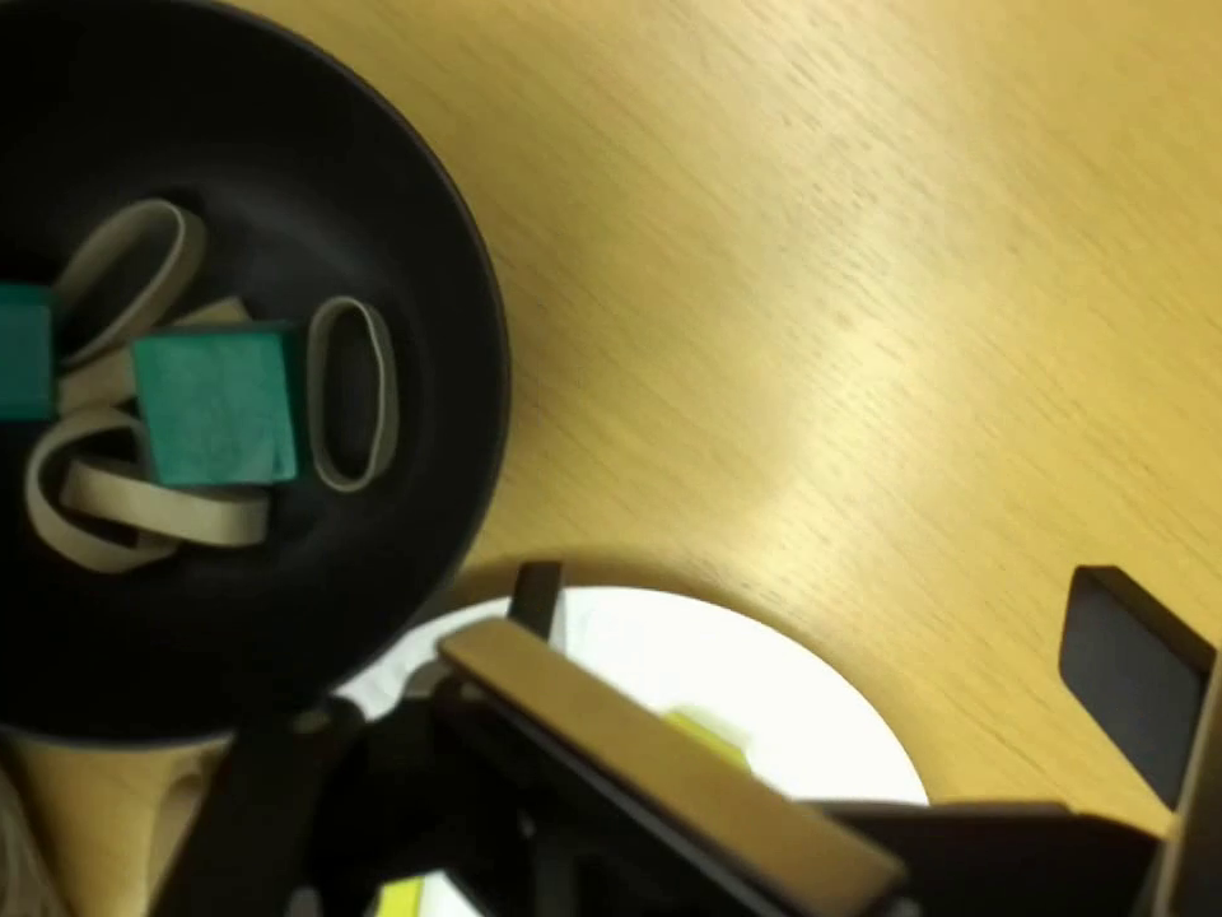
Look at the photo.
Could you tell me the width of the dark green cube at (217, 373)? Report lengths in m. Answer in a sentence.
For the dark green cube at (217, 373), the width is 0.040 metres.
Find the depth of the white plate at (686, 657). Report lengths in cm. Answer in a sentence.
The camera is separated from the white plate at (686, 657) by 27.2 centimetres.
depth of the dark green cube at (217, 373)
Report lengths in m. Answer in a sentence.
The distance from the camera to the dark green cube at (217, 373) is 0.239 metres.
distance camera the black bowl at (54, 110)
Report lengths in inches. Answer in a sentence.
The black bowl at (54, 110) is at a depth of 8.9 inches.
